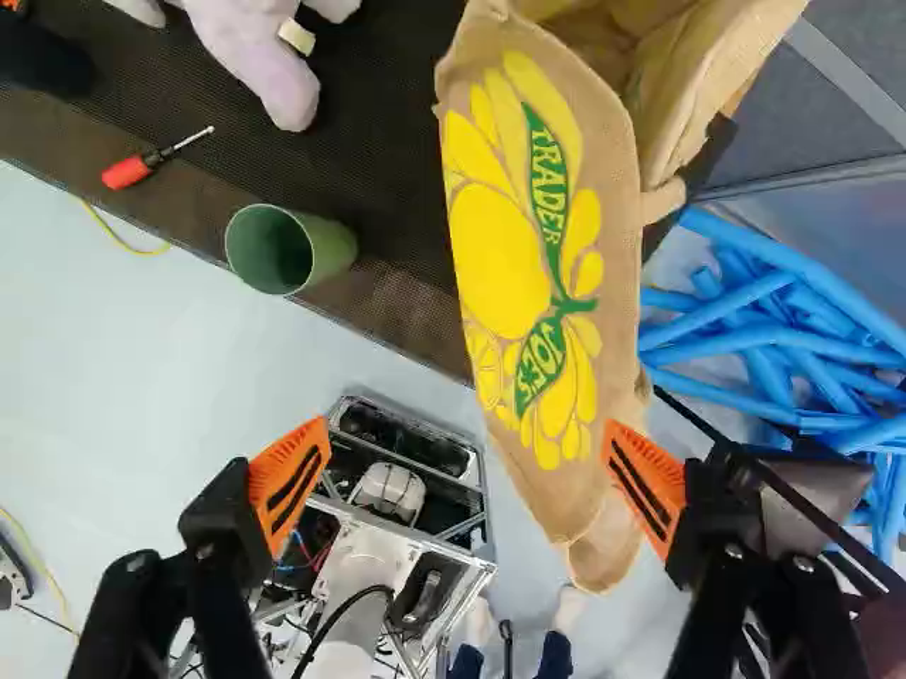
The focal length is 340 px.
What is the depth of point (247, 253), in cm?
35.2
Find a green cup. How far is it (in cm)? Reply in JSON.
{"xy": [285, 251], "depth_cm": 41.4}
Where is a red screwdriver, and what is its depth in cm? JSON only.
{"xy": [130, 170], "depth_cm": 43.4}
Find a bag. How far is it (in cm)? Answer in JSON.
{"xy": [574, 113], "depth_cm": 20.9}
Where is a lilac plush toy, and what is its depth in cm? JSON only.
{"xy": [247, 34], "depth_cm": 32.4}
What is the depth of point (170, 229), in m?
0.48
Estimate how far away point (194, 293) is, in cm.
113.5
